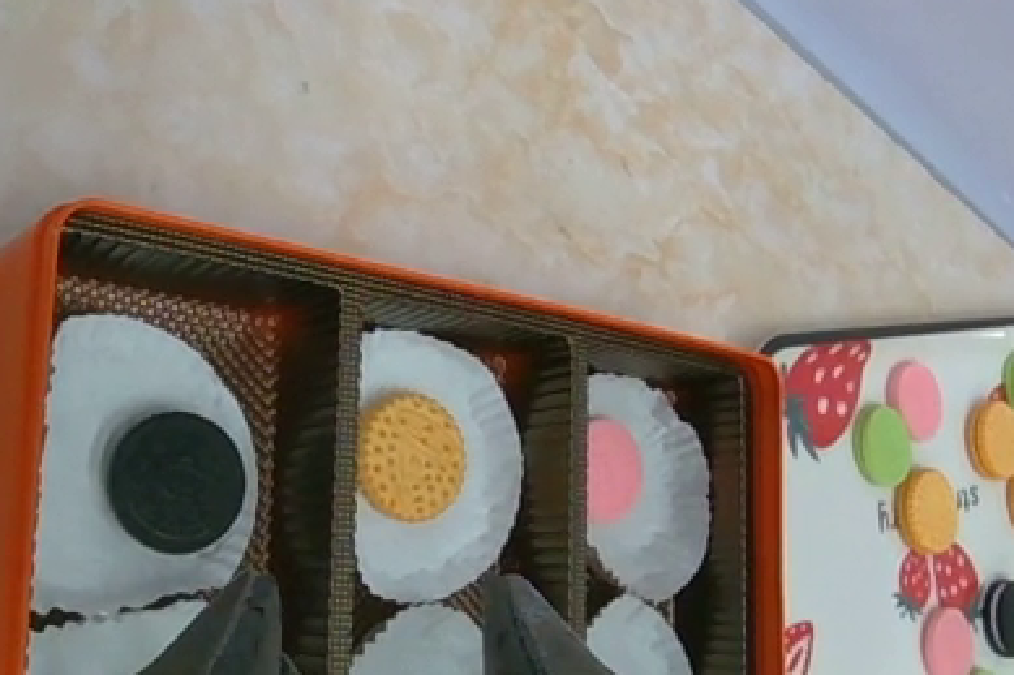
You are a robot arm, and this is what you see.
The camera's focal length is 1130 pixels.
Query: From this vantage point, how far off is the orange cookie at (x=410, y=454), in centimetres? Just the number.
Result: 41.9
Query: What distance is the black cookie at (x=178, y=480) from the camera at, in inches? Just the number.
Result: 14.5
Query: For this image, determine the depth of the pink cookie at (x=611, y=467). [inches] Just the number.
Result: 19.1
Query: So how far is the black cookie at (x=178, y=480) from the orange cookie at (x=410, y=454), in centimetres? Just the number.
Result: 9.3
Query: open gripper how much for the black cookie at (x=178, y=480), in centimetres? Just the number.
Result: 4.6
